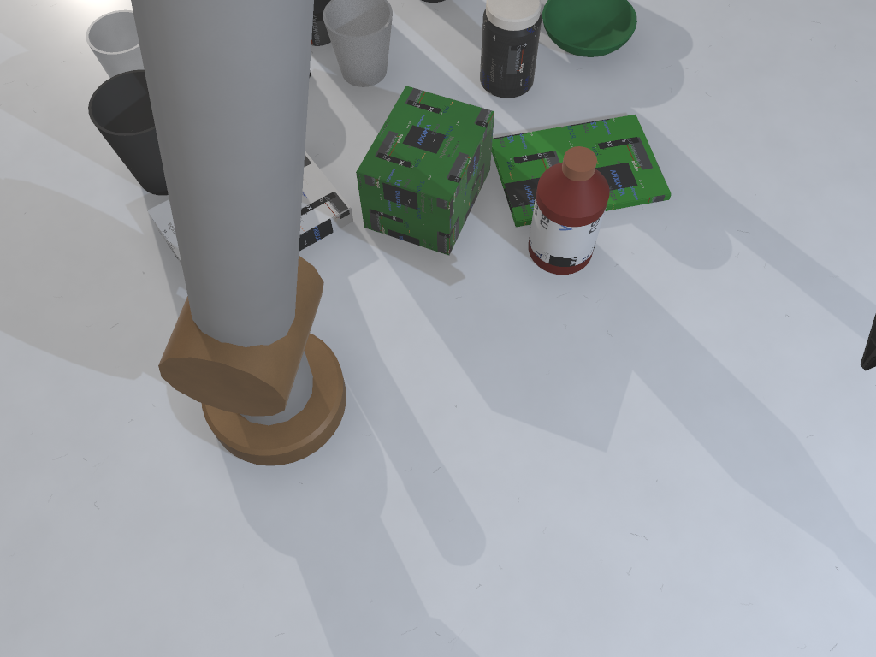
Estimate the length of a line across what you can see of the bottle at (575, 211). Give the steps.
Physical size ≈ 6.5 cm
Edges: (535, 202), (602, 218)
Size in the image = √((602 - 535)² + (218 - 202)²) = 69 px
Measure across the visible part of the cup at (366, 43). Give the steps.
Physical size ≈ 6.6 cm
Edges: (331, 43), (389, 43)
Size in the image = 389 - 331 = 58 px
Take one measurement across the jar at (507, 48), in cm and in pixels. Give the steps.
Physical size ≈ 6.2 cm
Edges: (482, 47), (537, 50)
Size in the image = √((537 - 482)² + (50 - 47)²) = 55 px
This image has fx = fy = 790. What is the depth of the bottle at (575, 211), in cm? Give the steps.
Distance from the camera = focal length · physical size / size in the image = 790 · 6.5 / 69 = 74.4 cm
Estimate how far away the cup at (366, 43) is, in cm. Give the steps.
Distance from the camera = focal length · physical size / size in the image = 790 · 6.6 / 58 = 89.9 cm
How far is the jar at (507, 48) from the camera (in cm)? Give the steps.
Distance from the camera = focal length · physical size / size in the image = 790 · 6.2 / 55 = 89.1 cm
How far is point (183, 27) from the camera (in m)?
0.311
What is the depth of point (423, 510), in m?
0.704
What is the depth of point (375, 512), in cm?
70.3
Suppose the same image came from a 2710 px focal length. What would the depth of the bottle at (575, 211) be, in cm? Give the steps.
Distance from the camera = focal length · physical size / size in the image = 2710 · 6.5 / 69 = 255.3 cm
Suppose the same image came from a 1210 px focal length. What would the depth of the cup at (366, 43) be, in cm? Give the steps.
Distance from the camera = focal length · physical size / size in the image = 1210 · 6.6 / 58 = 137.7 cm
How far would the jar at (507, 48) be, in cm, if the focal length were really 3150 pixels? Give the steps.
Distance from the camera = focal length · physical size / size in the image = 3150 · 6.2 / 55 = 355.1 cm
